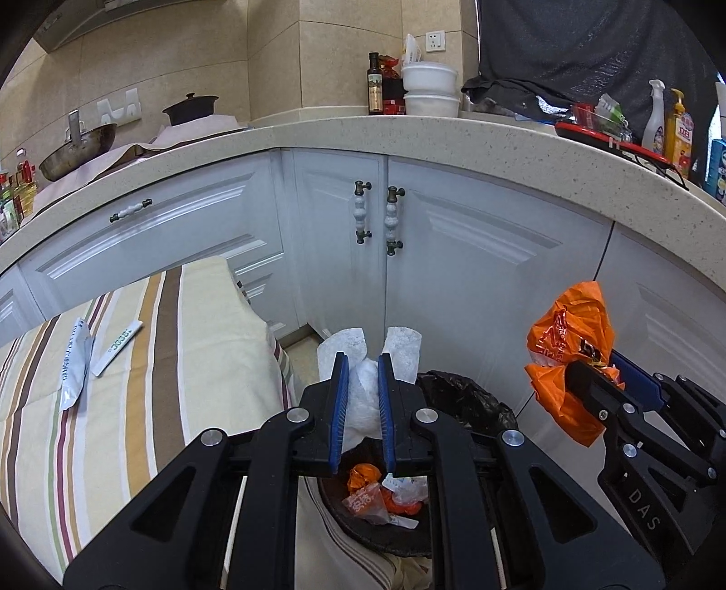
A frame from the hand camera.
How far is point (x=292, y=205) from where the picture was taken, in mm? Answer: approx. 722 millimetres
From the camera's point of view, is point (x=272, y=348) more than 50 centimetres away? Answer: no
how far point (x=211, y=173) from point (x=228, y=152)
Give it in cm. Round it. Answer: approx. 7 centimetres
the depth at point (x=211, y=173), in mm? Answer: approx. 566 millimetres
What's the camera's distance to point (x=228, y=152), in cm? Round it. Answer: approx. 56 centimetres
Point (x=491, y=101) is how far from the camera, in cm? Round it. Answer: approx. 64 centimetres
